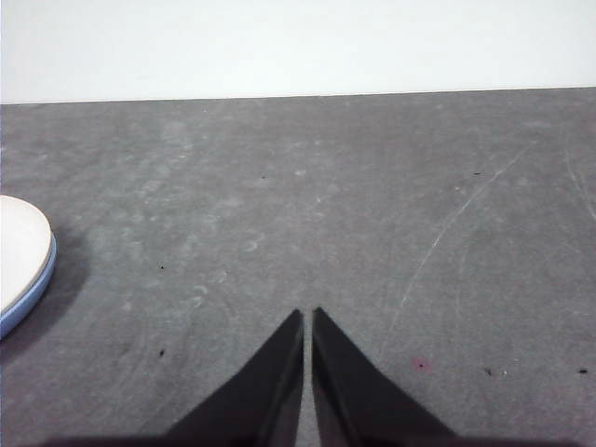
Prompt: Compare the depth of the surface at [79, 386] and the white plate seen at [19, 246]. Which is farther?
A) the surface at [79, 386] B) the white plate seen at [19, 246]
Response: B

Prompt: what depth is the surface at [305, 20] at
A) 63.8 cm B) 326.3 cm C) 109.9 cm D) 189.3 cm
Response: A

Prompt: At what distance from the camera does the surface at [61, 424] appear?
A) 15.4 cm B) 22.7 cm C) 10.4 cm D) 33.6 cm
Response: B

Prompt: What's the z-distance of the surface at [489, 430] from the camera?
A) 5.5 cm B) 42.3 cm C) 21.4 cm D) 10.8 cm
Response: C

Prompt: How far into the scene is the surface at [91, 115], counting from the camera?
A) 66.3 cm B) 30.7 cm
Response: A

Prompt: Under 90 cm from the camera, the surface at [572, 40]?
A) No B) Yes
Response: B

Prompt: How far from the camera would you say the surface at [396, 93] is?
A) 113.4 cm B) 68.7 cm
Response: B

